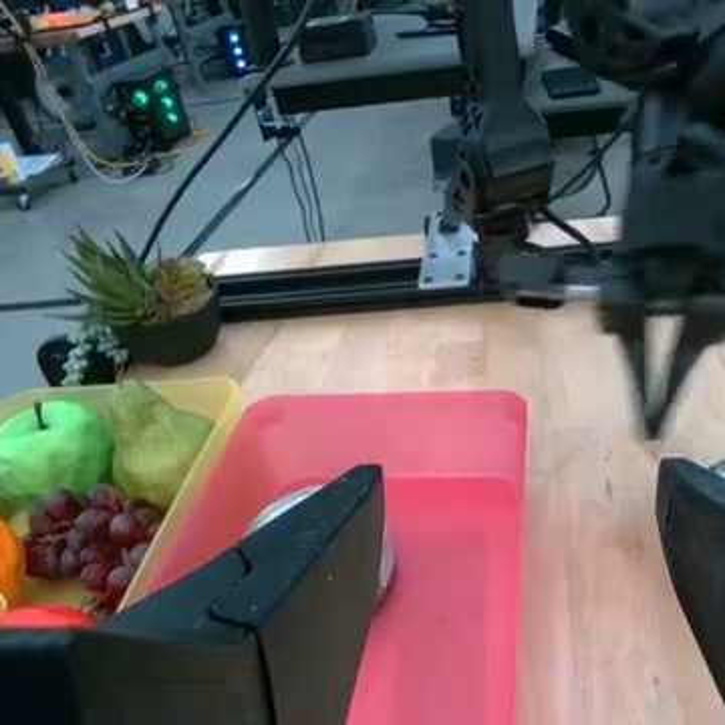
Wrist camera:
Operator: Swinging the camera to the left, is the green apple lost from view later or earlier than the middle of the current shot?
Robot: Later.
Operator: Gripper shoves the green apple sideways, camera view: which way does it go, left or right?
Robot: Left.
